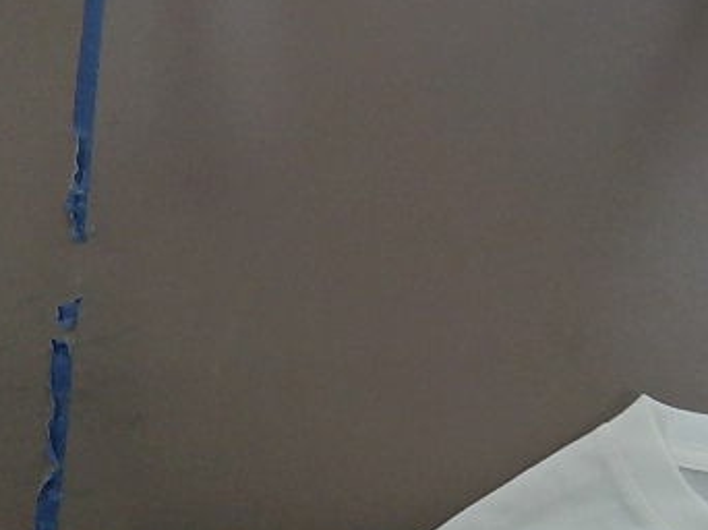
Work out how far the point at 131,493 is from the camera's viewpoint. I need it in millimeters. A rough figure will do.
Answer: About 398 millimeters.
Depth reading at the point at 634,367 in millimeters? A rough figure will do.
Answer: About 409 millimeters.
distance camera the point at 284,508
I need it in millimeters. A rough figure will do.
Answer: About 392 millimeters.
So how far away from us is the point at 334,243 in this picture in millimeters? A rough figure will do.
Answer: About 445 millimeters.
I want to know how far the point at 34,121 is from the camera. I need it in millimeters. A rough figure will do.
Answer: About 483 millimeters.
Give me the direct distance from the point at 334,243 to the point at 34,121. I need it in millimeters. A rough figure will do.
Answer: About 157 millimeters.
